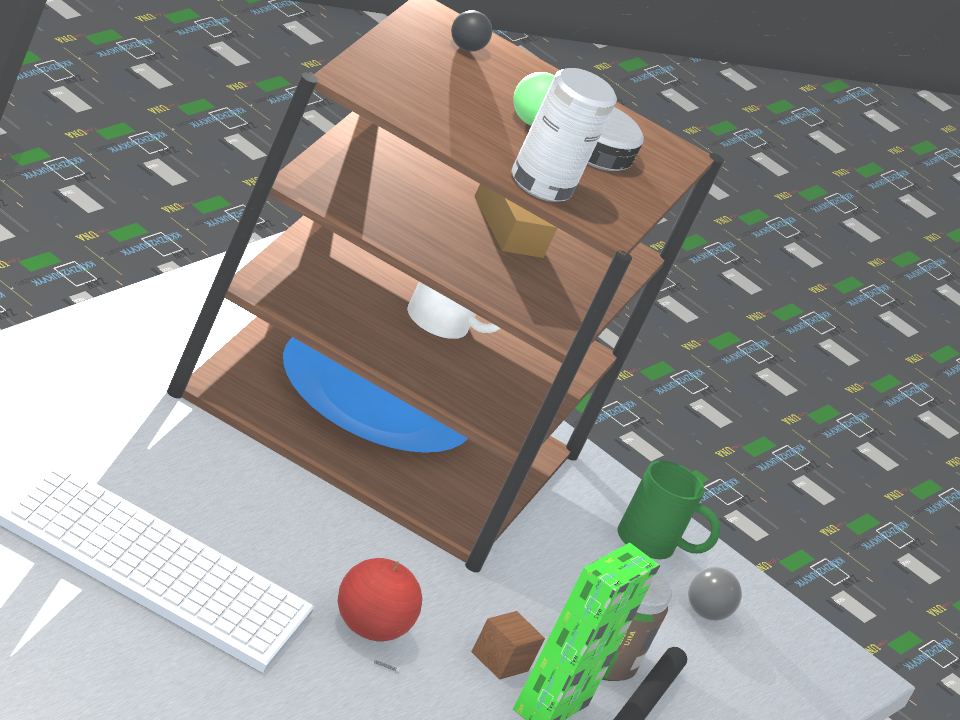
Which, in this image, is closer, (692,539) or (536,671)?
(536,671)

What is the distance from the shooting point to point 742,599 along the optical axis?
173.81 inches

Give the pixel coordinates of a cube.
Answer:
(508,645)

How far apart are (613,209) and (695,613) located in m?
0.480

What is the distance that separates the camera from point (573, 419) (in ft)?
20.700

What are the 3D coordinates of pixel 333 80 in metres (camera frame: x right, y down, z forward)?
(-0.147, -0.280, 4.134)

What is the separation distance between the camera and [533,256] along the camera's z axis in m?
4.277

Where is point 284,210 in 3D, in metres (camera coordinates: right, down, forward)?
(-0.308, -0.235, 6.495)

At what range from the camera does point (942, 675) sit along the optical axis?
611.2 cm

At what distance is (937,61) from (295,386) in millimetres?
3637

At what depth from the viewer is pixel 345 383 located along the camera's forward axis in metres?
4.436

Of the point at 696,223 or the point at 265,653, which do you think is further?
the point at 696,223

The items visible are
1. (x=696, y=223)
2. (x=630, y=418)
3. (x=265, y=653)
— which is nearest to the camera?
(x=265, y=653)

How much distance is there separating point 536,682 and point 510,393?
373 millimetres

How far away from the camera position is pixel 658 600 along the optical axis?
4.145m

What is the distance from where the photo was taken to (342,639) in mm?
4064

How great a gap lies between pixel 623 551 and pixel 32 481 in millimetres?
585

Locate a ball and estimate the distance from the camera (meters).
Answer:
(471, 31), 4.277 meters

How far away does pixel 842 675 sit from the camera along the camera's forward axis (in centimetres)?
436.7
